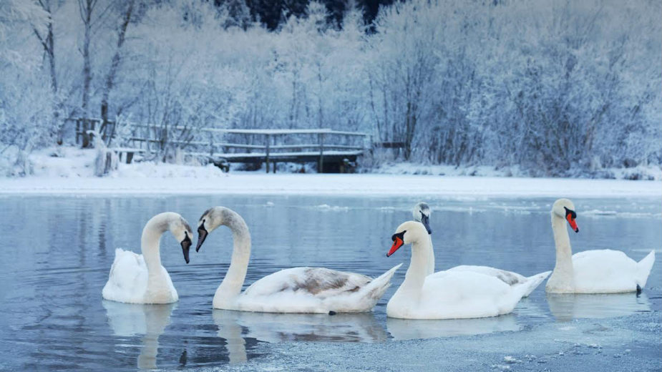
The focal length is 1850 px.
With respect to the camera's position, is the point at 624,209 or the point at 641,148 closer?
the point at 624,209

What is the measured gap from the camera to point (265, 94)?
79625 millimetres

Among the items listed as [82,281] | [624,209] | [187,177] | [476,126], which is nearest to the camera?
[82,281]

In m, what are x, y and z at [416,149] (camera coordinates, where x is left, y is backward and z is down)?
(-3.13, -67.56, -1.32)

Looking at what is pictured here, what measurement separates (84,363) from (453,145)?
56.8 meters

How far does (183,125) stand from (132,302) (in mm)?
46064

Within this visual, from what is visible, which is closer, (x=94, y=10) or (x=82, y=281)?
(x=82, y=281)

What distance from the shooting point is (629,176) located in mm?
54812

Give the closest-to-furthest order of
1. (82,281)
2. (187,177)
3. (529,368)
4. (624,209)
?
(529,368) → (82,281) → (624,209) → (187,177)

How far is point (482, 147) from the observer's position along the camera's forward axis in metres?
63.2

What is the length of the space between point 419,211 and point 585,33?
43.8 m

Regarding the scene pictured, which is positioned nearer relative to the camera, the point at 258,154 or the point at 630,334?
the point at 630,334

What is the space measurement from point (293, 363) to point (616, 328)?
9.90 feet

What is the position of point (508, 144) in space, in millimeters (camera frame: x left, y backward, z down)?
(-5816, -60719, -1372)

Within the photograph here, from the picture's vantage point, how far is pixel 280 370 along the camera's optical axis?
9.69 m

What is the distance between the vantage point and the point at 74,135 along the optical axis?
63.8m

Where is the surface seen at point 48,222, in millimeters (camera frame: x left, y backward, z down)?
(4100, -26875, 524)

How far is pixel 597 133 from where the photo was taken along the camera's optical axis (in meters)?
57.1

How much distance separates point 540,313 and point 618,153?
1729 inches

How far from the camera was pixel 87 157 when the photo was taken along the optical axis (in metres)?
53.0

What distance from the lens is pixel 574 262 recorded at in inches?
642

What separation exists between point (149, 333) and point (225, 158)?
53.7 metres

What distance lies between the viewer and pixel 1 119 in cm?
4728
